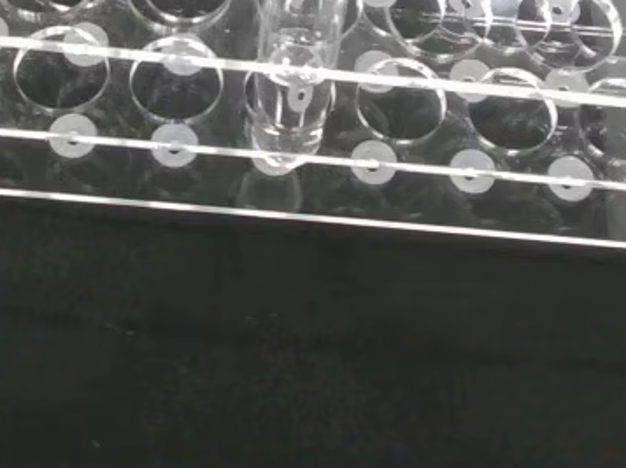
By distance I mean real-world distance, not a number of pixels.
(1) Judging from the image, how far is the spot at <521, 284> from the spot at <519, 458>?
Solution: ~40 millimetres.
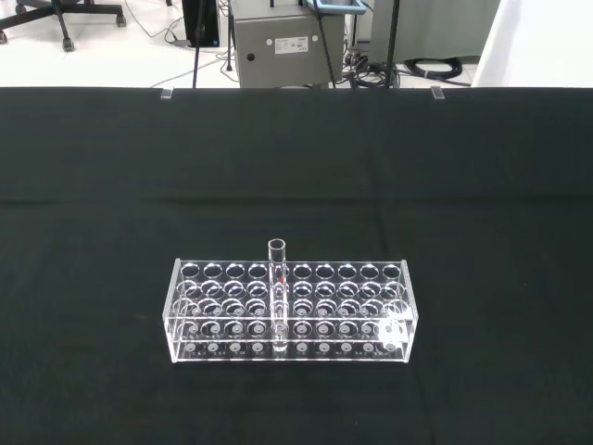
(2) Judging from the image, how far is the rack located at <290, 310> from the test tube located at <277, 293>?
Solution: ~31 millimetres.
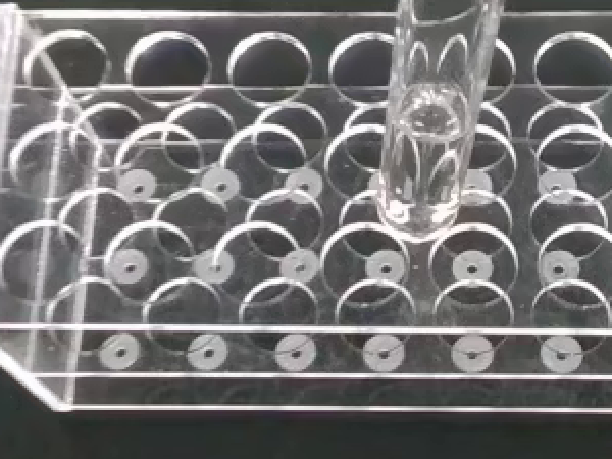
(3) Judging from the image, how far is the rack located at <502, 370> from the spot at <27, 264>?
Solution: ~119 millimetres.
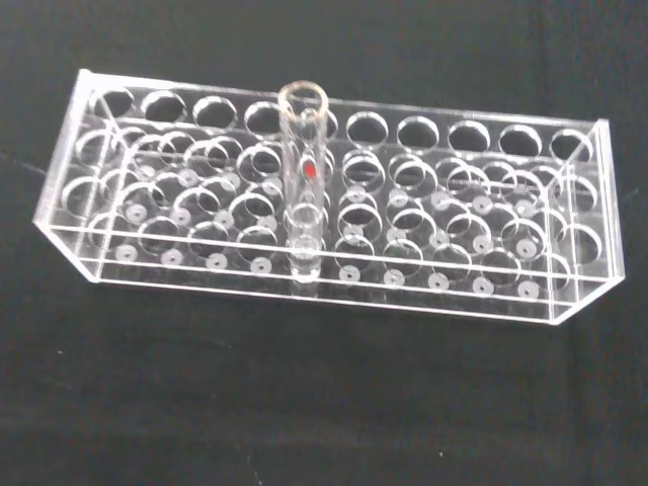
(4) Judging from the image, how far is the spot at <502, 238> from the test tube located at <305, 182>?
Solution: ~130 millimetres.
